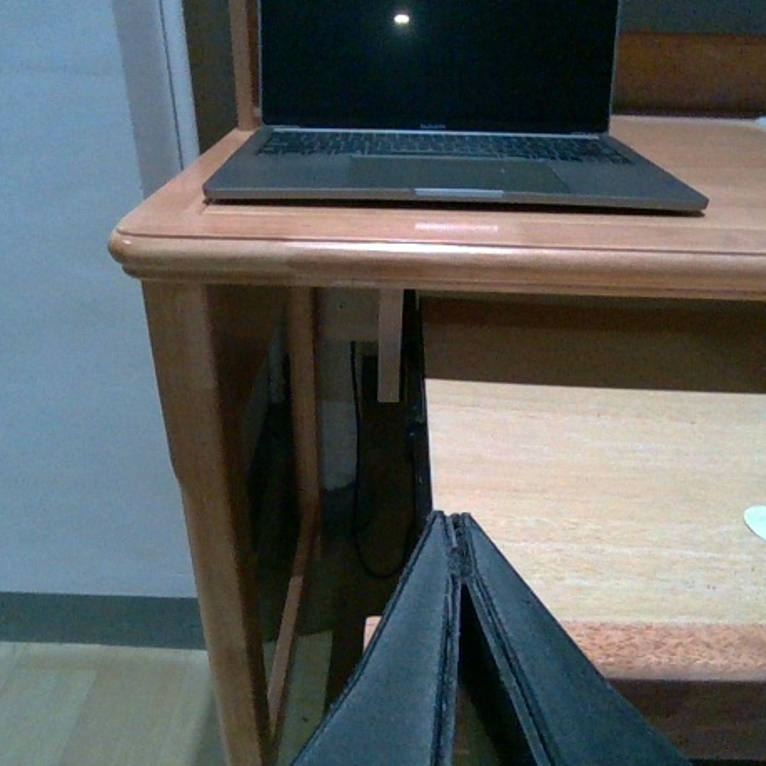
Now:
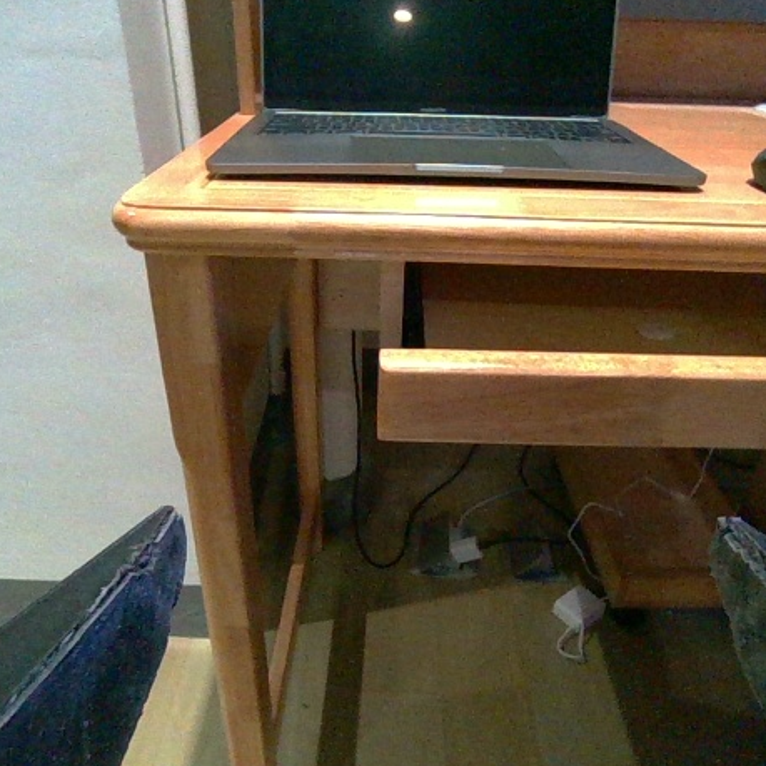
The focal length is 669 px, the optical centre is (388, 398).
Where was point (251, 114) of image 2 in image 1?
[249, 130]
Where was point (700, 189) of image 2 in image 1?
[702, 213]
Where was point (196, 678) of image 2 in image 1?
[194, 691]
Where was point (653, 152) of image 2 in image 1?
[654, 174]
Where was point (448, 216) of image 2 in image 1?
[447, 244]
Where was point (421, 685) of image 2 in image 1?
hidden
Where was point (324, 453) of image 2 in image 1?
[323, 462]
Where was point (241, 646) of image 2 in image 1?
[239, 667]
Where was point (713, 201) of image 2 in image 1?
[715, 226]
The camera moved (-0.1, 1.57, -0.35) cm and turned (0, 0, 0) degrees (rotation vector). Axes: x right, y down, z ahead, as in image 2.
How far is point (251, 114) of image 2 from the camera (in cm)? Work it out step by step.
Same point in image 1: (249, 130)
Lens distortion: small
Without the rotation = (249, 130) rotated by (0, 0, 0) degrees = (249, 130)
Parallax in y = 130 - 114 = 16 px
Pixels from centre = 130 - 398 = -268 px
Depth = (focal length * move down - pixels from centre * move ahead) / parallax = (669 * 1.57 - (-268) * (-0.35)) / 16 = (1050.33 - 93.8) / 16 = 956.53 / 16 = 59.8 cm
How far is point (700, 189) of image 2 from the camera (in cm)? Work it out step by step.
Same point in image 1: (702, 213)
Lens distortion: small
Without the rotation = (702, 213) rotated by (0, 0, 0) degrees = (702, 213)
Parallax in y = 213 - 189 = 24 px
Pixels from centre = 213 - 398 = -185 px
Depth = (focal length * move down - pixels from centre * move ahead) / parallax = (669 * 1.57 - (-185) * (-0.35)) / 24 = (1050.33 - 64.75) / 24 = 985.58 / 24 = 41.1 cm
